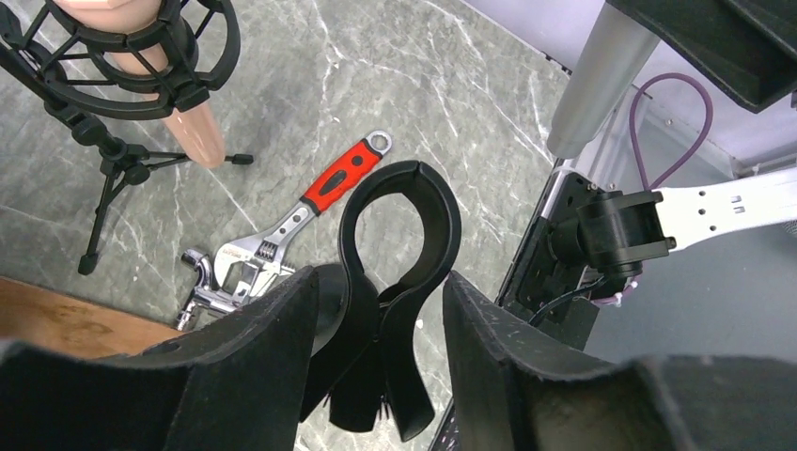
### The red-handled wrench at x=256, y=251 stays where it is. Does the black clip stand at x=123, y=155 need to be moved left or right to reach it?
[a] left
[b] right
b

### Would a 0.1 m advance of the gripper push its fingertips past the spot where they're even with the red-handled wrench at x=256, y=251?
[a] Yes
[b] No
b

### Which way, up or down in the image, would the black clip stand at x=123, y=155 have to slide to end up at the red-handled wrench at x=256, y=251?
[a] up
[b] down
b

